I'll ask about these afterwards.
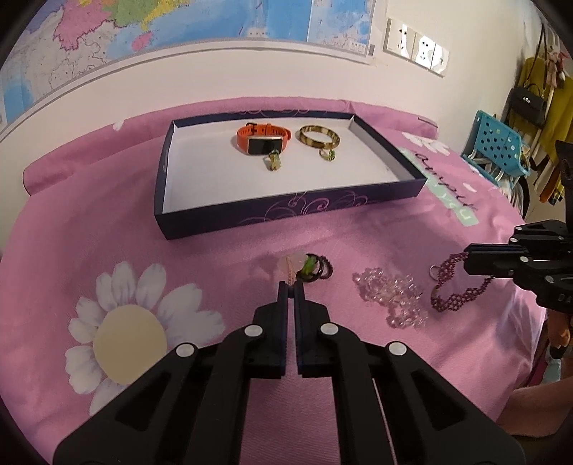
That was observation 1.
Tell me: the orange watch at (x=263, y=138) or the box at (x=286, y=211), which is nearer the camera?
the box
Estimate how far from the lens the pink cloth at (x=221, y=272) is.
156mm
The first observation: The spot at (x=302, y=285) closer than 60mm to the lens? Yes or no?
no
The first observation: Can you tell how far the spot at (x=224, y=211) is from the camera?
166mm
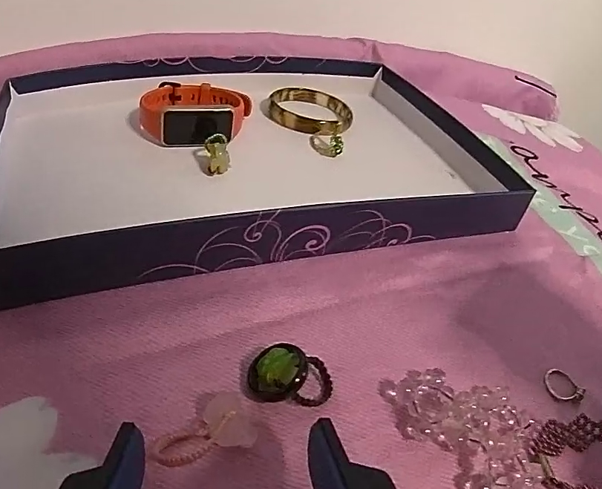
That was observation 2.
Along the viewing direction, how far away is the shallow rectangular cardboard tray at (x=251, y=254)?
193mm
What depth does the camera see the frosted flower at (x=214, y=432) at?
133mm
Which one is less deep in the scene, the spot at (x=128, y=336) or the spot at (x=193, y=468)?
the spot at (x=193, y=468)
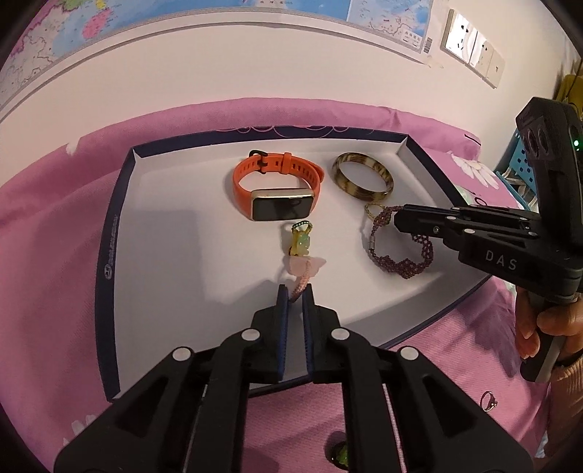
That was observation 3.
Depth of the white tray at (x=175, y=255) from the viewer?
131mm
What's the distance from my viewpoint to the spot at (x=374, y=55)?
209mm
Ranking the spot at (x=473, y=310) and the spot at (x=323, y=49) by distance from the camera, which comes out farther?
the spot at (x=323, y=49)
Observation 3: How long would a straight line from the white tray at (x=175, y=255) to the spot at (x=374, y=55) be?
318mm
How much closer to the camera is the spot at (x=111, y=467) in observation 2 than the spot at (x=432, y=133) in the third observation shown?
231mm
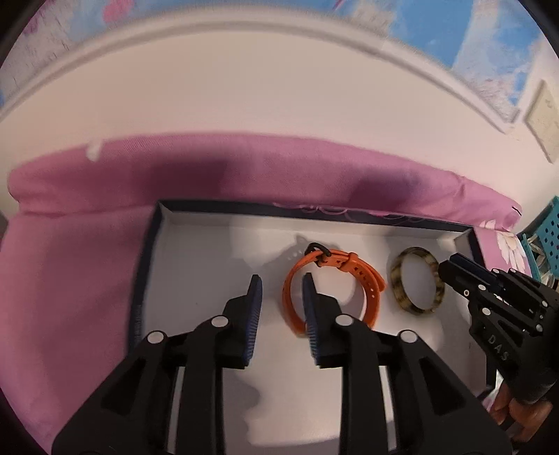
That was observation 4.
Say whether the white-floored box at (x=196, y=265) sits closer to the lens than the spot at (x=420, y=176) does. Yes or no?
yes
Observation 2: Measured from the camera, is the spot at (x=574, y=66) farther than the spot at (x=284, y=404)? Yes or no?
yes
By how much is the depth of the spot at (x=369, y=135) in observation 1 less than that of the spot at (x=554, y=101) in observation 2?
271mm
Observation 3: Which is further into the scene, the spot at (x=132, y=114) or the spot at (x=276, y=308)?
the spot at (x=132, y=114)
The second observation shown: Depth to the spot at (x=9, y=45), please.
295mm
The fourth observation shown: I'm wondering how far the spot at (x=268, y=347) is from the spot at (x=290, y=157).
147mm
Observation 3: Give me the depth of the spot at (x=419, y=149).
219mm
